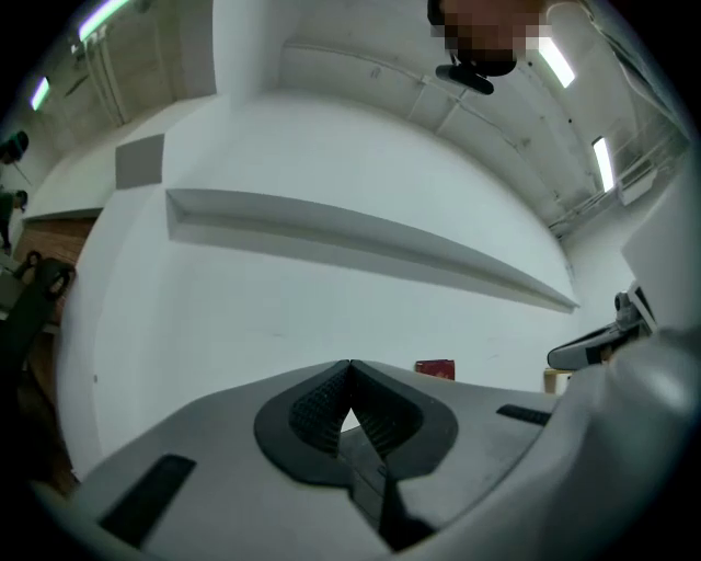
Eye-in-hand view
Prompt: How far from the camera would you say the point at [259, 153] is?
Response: It's 0.518 m away.

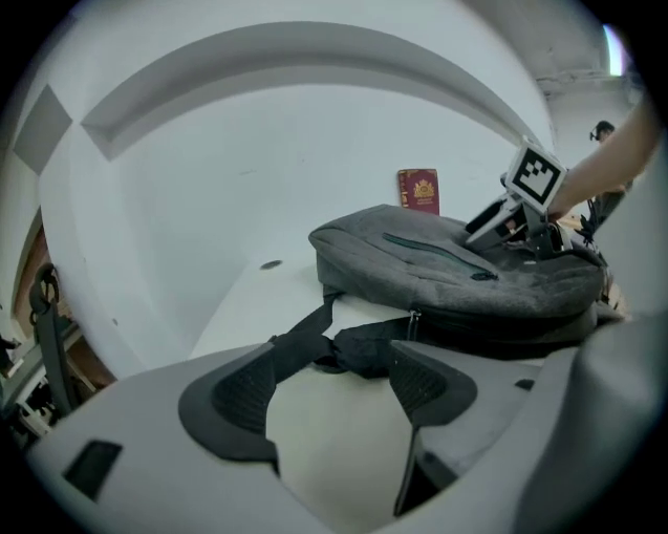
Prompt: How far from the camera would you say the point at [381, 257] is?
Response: It's 0.196 m away.

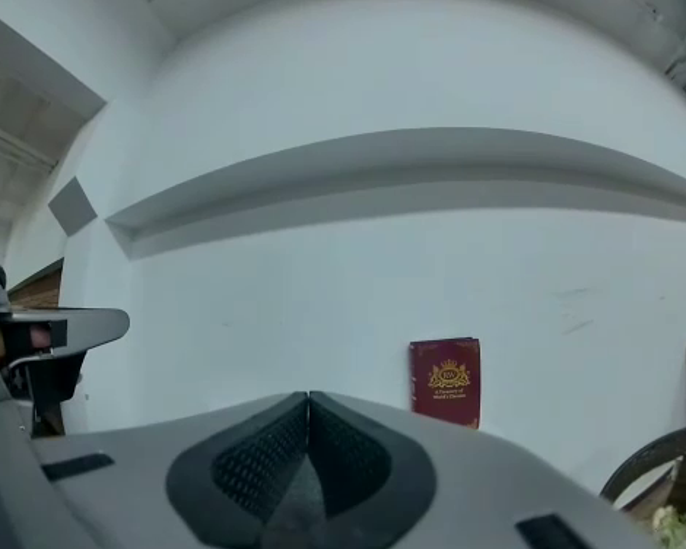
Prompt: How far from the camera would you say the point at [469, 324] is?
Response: It's 0.520 m away.

